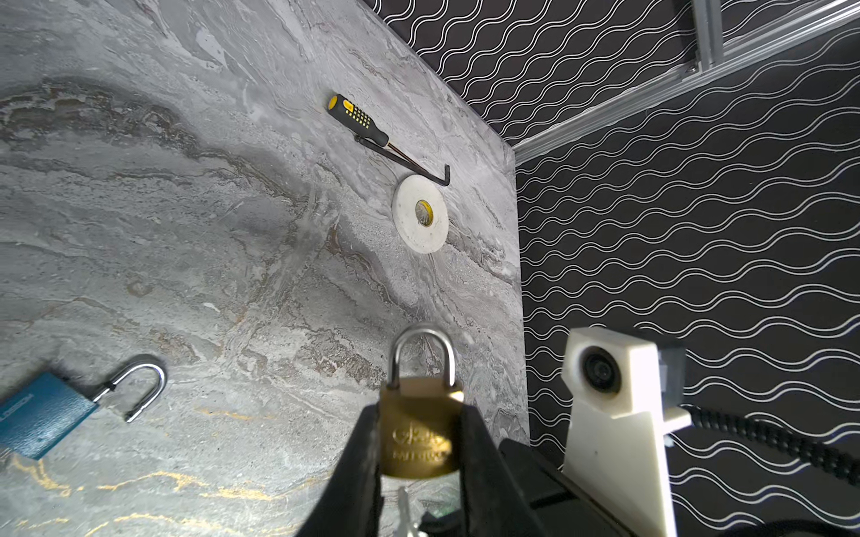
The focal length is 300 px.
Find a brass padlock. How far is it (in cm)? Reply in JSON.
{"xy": [407, 461], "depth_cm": 7.5}
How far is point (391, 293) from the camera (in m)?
0.417
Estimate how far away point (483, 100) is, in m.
0.701
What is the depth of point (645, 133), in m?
0.636
